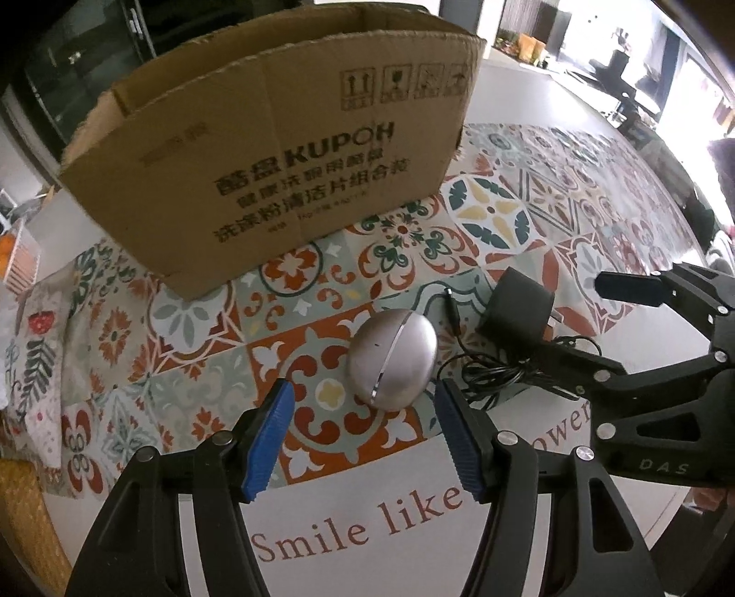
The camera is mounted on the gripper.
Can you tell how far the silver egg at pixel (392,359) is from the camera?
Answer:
6.0 inches
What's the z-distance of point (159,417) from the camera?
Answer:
6.4 inches
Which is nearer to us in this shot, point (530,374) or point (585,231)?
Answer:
point (530,374)
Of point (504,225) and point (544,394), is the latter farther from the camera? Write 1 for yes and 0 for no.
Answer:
0
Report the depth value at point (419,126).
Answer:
5.7 inches
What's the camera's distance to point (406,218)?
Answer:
8.8 inches
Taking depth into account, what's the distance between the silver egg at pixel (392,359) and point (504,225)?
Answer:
6.6 inches
